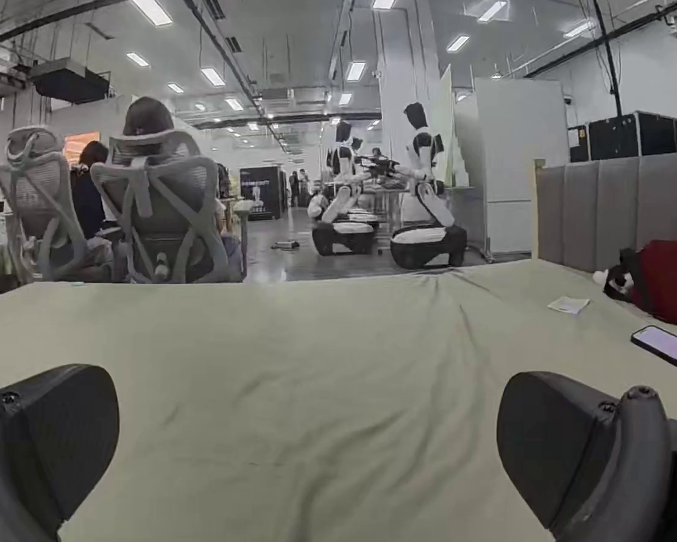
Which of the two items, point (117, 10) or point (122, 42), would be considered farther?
point (122, 42)

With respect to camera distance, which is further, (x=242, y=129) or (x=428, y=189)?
(x=242, y=129)

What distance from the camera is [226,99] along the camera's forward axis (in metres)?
6.92

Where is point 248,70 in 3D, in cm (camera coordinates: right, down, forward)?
(-206.6, -459.7, 690.6)

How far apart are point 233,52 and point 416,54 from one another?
404.8 centimetres

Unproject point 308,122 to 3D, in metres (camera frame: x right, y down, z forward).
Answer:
(-0.643, -3.216, 7.068)

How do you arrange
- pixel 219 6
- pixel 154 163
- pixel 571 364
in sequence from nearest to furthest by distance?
pixel 571 364, pixel 154 163, pixel 219 6

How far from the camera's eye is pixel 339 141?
3.86 metres

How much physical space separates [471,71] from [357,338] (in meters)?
7.19

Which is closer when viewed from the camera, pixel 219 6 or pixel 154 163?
pixel 154 163

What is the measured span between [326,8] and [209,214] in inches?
255.17

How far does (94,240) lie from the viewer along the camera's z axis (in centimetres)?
149.5

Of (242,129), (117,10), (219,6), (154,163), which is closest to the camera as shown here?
(154,163)

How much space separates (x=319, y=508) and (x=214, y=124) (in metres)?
7.83

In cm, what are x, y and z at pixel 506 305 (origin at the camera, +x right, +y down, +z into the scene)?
(41.2, 9.6, 80.0)

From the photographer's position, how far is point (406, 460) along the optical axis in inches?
14.27

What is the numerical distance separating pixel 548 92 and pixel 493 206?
1335mm

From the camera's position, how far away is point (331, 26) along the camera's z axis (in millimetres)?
6000

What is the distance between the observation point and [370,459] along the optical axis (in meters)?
0.37

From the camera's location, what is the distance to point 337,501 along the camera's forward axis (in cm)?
30.7

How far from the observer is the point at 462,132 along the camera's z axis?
3.54m

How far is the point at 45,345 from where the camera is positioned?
566 mm

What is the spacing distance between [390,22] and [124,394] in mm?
6826
